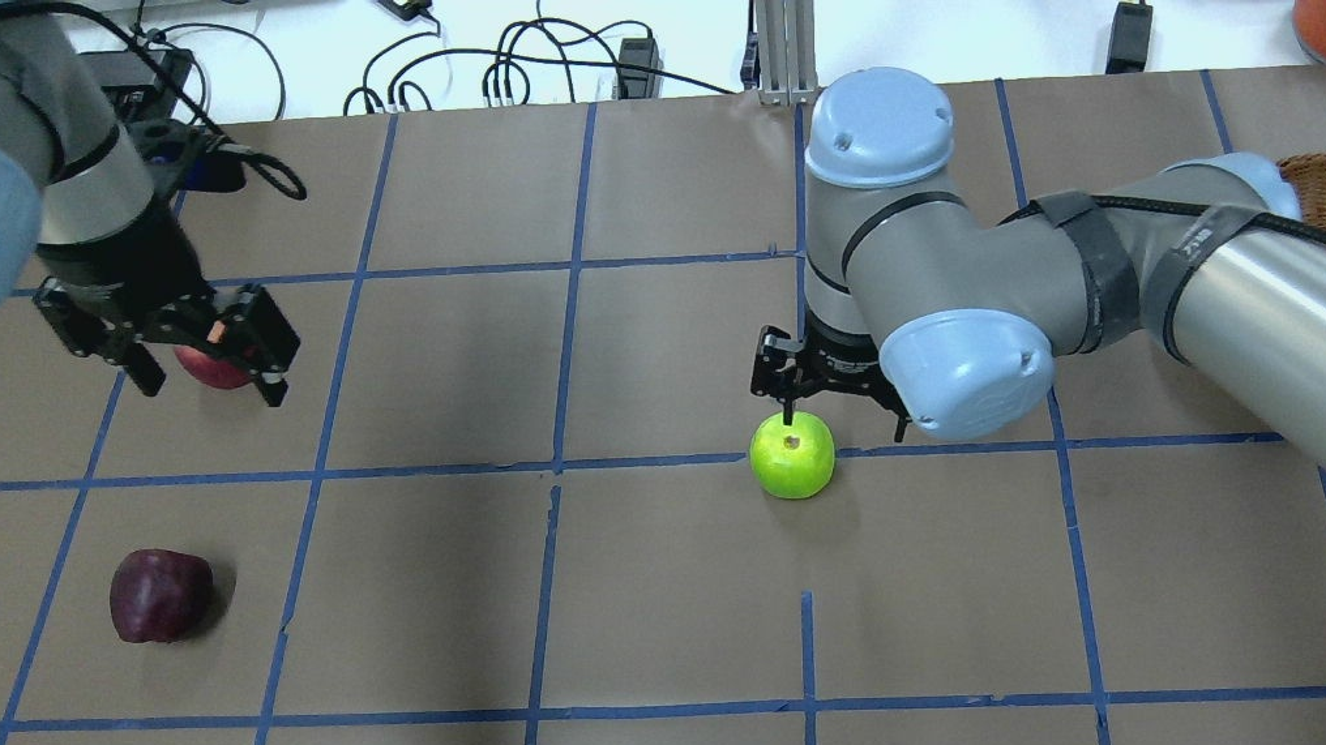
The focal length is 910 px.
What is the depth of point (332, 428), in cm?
92.6
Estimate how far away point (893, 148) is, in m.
0.458
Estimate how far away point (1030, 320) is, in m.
0.442
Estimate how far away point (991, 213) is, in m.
0.988
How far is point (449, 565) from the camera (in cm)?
85.9
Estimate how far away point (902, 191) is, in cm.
46.9
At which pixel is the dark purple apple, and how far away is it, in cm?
(158, 594), 79.0 cm
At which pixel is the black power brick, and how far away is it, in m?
(633, 84), 1.168 m
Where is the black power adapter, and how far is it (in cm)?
(1129, 39), 115.7 cm
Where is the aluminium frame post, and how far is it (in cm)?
(787, 71), 102.6 cm
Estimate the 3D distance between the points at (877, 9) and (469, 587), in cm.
92.9
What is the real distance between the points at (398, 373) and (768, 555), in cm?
43.7
